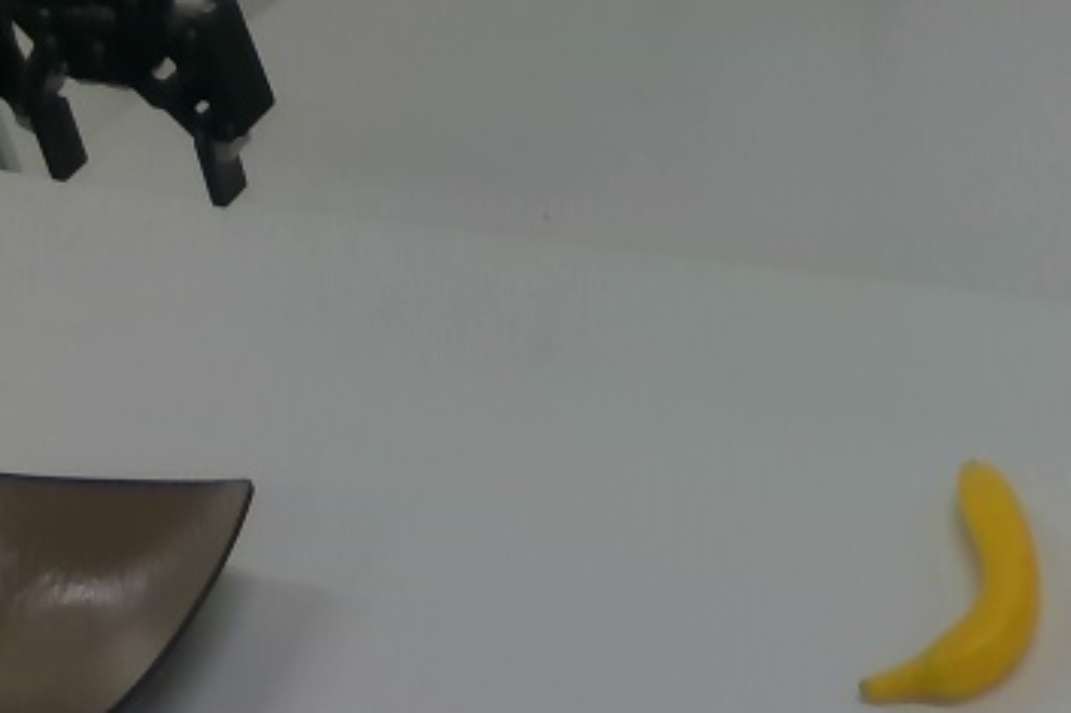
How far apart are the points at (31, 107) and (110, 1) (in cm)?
9.2
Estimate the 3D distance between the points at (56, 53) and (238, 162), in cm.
9.4
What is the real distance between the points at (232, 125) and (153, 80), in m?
0.04
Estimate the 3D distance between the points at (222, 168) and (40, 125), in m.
0.10
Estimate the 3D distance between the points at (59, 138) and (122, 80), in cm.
8.1
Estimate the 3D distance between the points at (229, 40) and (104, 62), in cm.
5.8
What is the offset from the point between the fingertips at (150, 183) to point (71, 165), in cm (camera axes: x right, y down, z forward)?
-4.2, -1.0, 1.1
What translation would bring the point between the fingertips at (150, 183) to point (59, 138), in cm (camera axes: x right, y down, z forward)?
-4.4, -2.2, 0.0
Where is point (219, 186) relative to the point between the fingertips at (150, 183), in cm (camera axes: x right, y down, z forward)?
4.1, 0.4, -3.0
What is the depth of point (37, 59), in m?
0.84
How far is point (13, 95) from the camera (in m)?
0.88
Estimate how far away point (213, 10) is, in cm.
80.8
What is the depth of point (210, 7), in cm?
80.8
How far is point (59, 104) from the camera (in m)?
0.89
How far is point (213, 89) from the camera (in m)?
0.82
